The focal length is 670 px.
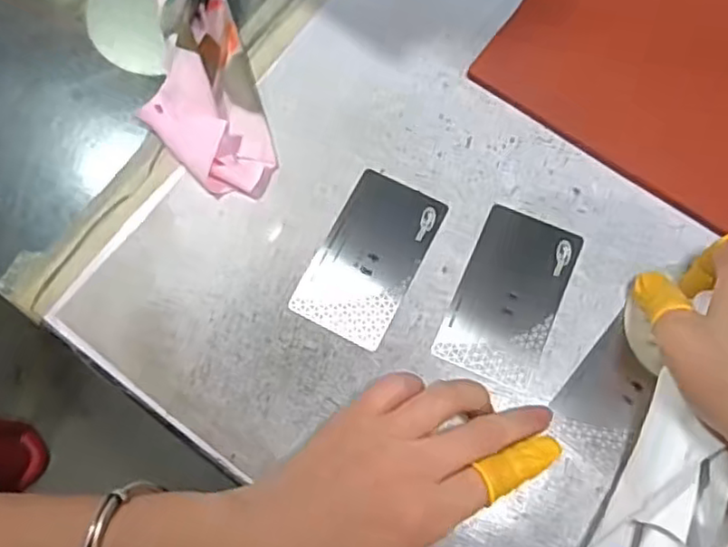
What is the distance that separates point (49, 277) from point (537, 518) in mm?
276

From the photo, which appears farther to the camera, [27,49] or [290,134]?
[27,49]

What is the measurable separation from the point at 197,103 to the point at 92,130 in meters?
0.067

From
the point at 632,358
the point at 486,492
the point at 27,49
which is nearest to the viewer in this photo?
the point at 486,492

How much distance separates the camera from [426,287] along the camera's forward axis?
0.344 metres

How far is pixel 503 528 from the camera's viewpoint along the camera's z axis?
1.023 feet

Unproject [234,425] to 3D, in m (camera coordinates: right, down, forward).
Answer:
(-0.064, 0.074, 0.327)

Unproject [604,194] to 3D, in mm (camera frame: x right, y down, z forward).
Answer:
(128, -42, 355)

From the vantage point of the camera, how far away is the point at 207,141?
36.3 cm

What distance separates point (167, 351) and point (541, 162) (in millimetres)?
221

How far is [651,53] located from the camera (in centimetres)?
37.7

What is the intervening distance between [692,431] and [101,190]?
31.9 centimetres

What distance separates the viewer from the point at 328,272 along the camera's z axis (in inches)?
13.67

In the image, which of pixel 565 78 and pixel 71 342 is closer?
pixel 71 342

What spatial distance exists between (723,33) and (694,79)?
0.027 m

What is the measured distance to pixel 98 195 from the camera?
368mm

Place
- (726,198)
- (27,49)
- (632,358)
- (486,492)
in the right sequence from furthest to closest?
1. (27,49)
2. (726,198)
3. (632,358)
4. (486,492)

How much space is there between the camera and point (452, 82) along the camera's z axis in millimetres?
379

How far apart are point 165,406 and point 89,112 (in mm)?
178

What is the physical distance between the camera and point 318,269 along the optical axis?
0.348 metres

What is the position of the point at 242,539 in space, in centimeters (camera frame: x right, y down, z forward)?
(-5.1, 11.1, 28.0)

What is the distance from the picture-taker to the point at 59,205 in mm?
369
